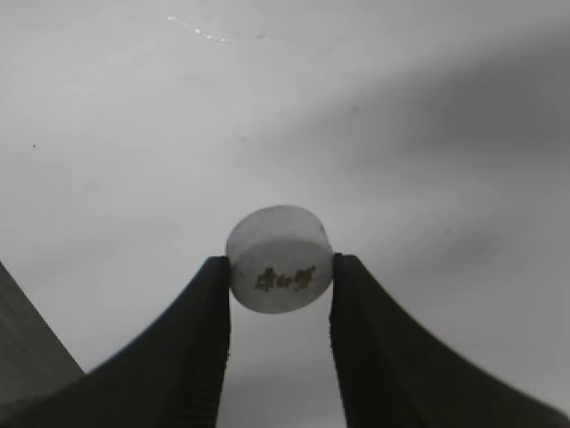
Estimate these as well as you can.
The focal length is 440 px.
(1) With the gripper opened to 14mm, will the small white cap near 280,259 fit between the fingers? Answer yes or no.
Solution: no
